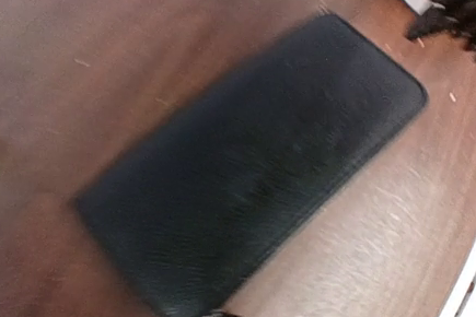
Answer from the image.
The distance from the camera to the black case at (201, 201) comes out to 190 mm.
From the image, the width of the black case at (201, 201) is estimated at 91 mm.
